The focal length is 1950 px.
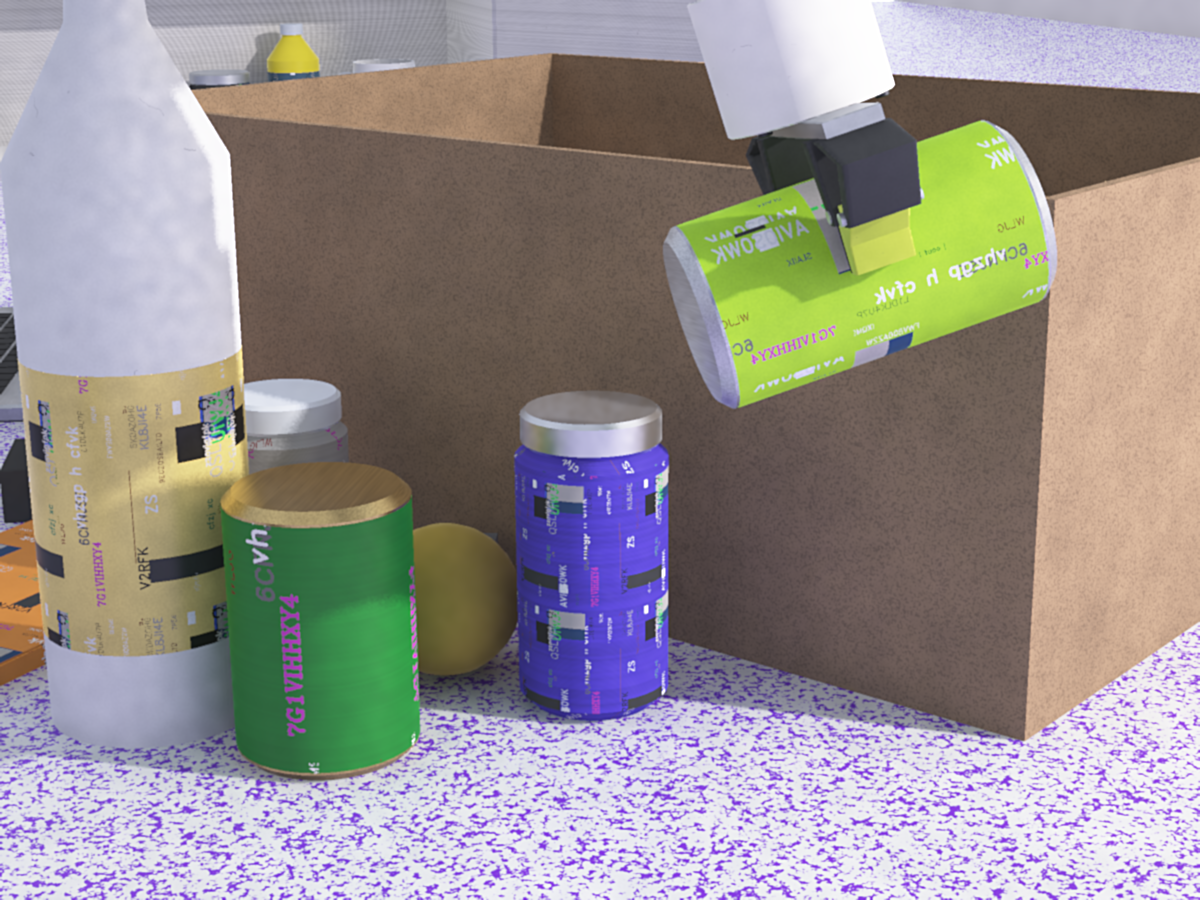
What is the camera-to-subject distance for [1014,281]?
656 mm

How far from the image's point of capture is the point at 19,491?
3.503ft

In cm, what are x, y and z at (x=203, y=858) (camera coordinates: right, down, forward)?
(-14.2, 14.7, 69.9)

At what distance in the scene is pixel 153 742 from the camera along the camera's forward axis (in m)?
0.789

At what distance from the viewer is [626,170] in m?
0.856

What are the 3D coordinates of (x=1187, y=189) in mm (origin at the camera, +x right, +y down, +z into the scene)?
(247, -109, 818)

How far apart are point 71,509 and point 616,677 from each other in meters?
0.228

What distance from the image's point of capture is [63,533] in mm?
771

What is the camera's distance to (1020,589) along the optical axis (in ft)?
2.539

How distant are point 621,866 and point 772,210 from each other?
23.6 cm

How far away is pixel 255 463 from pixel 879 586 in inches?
11.75

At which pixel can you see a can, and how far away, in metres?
[322, 618], 0.737 metres

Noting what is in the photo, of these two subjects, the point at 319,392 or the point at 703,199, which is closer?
the point at 703,199

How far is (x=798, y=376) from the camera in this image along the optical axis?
0.659 m

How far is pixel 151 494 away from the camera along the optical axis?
0.762m

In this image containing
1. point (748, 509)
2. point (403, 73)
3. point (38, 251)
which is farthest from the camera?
point (403, 73)

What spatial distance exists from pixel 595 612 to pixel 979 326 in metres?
0.191

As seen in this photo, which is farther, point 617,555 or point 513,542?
point 513,542
